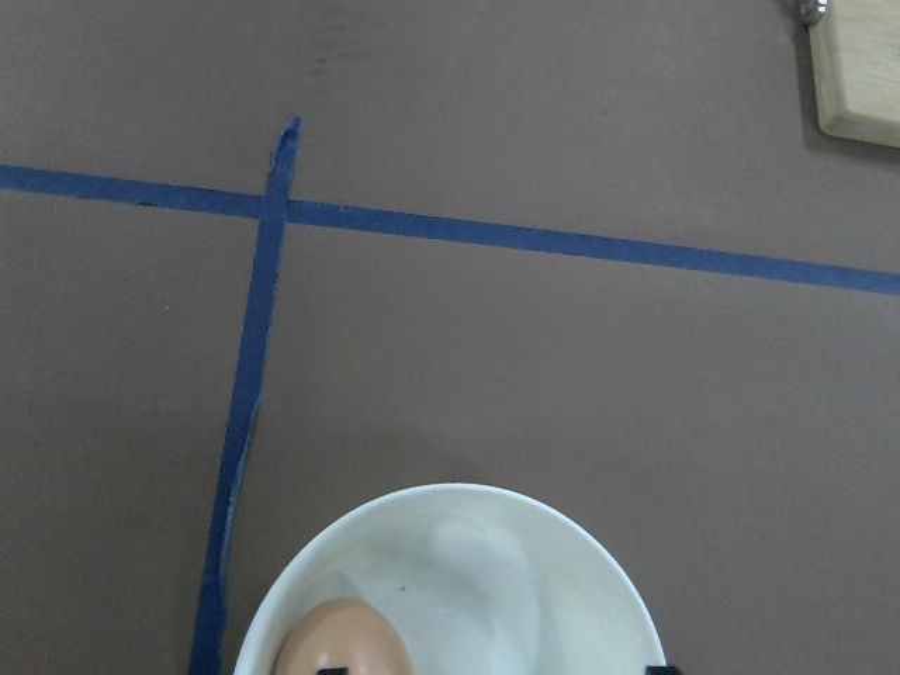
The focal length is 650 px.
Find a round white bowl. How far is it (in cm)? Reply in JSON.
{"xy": [463, 550], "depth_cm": 21.6}
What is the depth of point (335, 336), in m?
0.245
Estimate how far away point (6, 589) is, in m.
0.209
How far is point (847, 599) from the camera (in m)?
0.246
